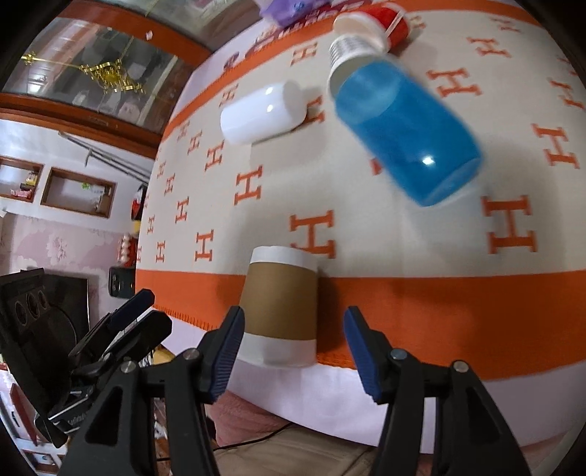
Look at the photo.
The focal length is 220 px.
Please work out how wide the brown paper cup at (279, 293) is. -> 5.7 centimetres
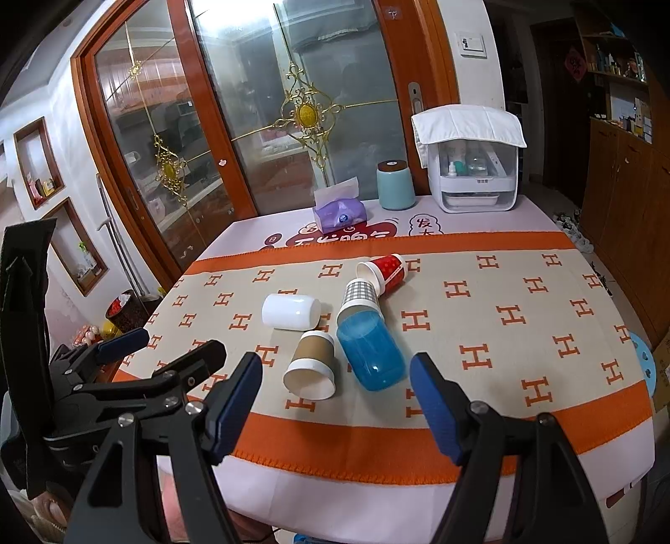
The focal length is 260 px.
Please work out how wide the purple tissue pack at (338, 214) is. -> 8.3 centimetres
